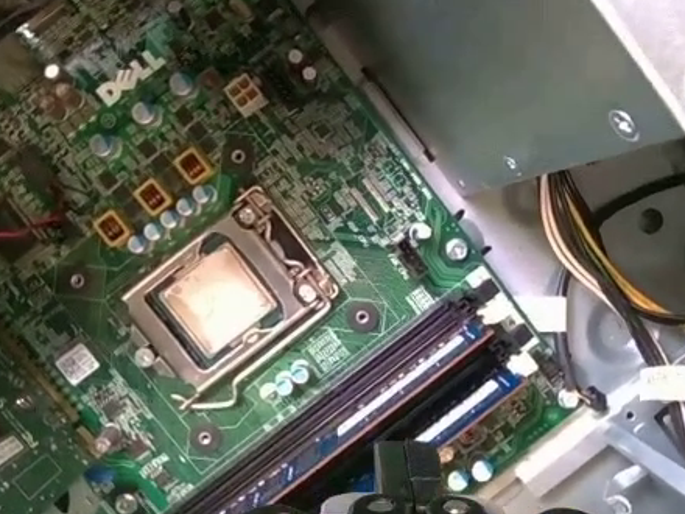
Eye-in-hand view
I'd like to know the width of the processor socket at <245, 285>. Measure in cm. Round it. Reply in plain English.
5 cm
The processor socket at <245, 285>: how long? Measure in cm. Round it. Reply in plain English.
That's around 7 cm.
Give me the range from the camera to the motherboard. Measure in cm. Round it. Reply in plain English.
22 cm or so.
